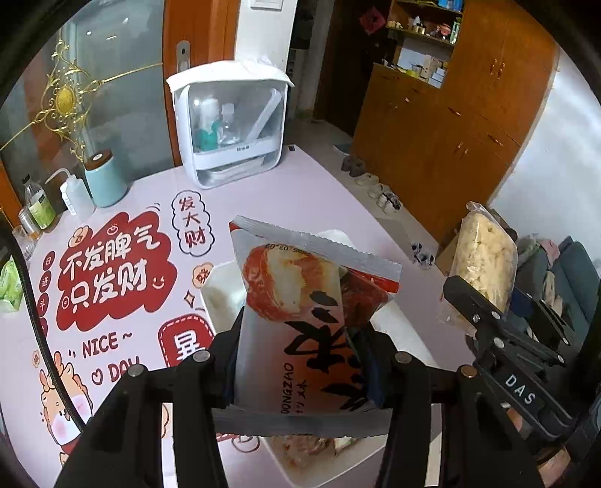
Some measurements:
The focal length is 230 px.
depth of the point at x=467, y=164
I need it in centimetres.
118.7 centimetres.
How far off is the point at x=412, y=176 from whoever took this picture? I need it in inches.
64.6 inches.
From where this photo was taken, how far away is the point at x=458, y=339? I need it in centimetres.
37.6 centimetres.
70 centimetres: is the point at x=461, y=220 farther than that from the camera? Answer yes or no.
Yes.
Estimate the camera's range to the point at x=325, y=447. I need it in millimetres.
233 millimetres.
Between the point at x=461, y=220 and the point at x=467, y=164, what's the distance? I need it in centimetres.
42.6 centimetres.
